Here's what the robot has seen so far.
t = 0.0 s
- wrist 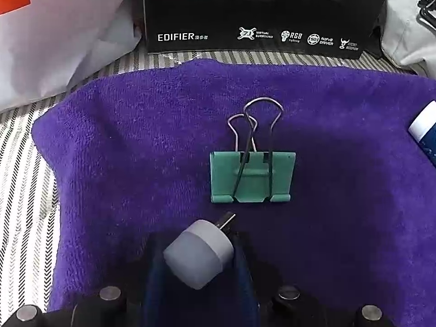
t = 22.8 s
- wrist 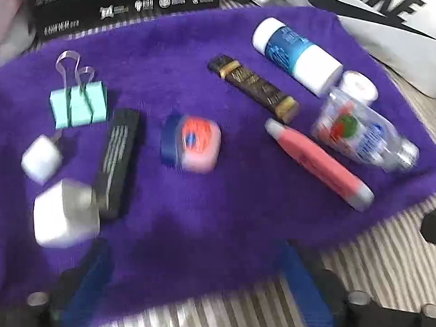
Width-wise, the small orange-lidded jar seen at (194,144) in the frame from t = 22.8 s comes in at 3.6 cm.
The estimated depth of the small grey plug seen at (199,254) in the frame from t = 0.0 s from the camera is 10.7 cm.
